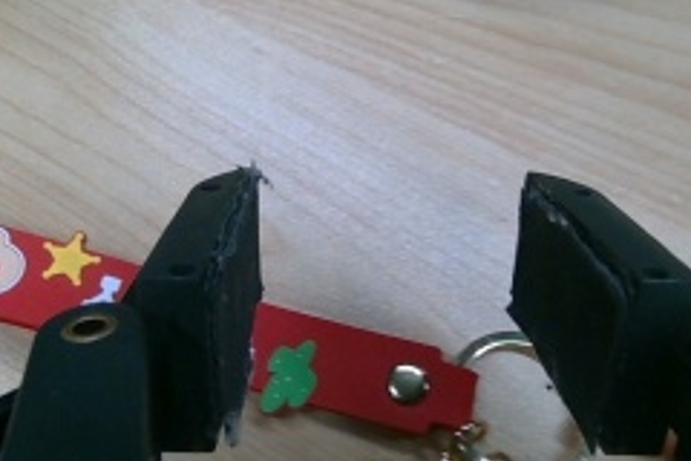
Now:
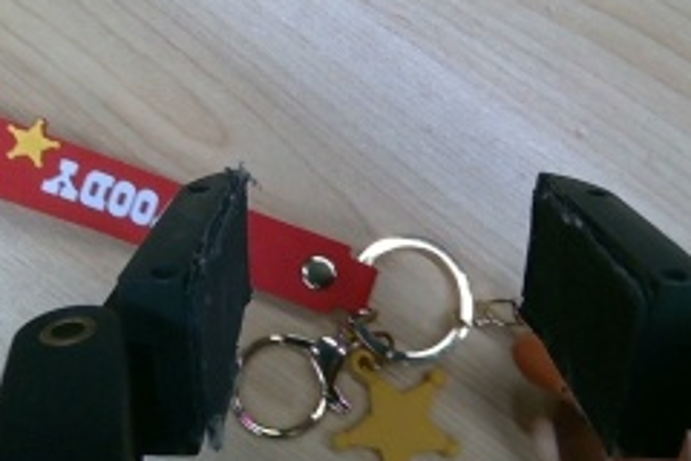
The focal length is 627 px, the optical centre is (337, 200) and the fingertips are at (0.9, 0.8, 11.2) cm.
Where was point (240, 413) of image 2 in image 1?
out of view
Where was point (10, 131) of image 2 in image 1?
[46, 248]
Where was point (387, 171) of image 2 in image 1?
[467, 263]
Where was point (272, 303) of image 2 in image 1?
[354, 432]
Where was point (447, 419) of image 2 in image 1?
out of view
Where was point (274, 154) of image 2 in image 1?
[340, 258]
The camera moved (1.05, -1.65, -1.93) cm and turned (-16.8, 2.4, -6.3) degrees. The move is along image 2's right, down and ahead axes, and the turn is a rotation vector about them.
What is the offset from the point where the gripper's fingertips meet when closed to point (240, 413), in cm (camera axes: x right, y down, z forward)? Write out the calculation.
Same point in image 1: out of view, so can't triangulate
Estimated depth: about 14.2 cm
Right of the camera = (x - centre x) * depth / focal length = (240 - 337) * 14.2 / 627 = -2.2 cm
Down from the camera = (y - centre y) * depth / focal length = (413 - 200) * 14.2 / 627 = 4.8 cm
Offset = (right, down, depth) - fingertips = (-2.2, 4.8, 14.2) - (0.9, 0.8, 11.2) = (-3.1, 4.0, 3.0) cm
Between the fingers? no
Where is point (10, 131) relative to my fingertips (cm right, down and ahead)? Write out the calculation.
Same point in image 1: (46, 248)
Lens distortion: small
With the camera's turn undone = (46, 248) rotated by (16.8, -2.4, 6.3) degrees = (11, 25)
Shift in y = 25 - 131 = -106 px
Pixels from centre = 25 - 200 = -175 px
Depth = (focal length * move down - pixels from centre * move ahead) / shift = (627 * (-1.65) - (-175) * (-1.93)) / (-106) = (-1034.55 - 337.75) / (-106) = -1372.3 / (-106) = 12.9 cm
Right of the camera = (x - centre x) * depth / focal length = (10 - 337) * 12.9 / 627 = -6.7 cm
Down from the camera = (y - centre y) * depth / focal length = (131 - 200) * 12.9 / 627 = -1.4 cm
Offset = (right, down, depth) - fingertips = (-6.7, -1.4, 12.9) - (0.9, 0.8, 11.2) = (-7.6, -2.2, 1.7) cm
Between the fingers? no
